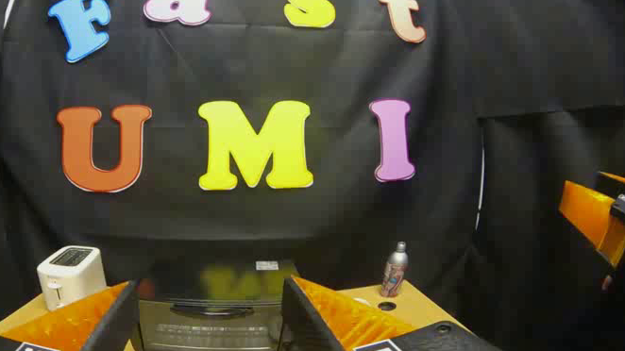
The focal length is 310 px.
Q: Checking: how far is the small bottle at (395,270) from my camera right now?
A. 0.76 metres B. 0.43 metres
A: A
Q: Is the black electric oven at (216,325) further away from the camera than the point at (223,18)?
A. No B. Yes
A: A
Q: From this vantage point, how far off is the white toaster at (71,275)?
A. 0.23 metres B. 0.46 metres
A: B
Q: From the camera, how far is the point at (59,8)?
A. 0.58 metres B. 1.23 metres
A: A
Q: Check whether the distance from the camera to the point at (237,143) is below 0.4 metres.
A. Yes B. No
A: B
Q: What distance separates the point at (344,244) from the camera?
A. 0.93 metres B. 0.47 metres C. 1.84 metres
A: A
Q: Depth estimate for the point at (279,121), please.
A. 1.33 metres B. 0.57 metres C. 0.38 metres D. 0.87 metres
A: D
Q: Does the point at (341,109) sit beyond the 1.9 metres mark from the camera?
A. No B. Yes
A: A
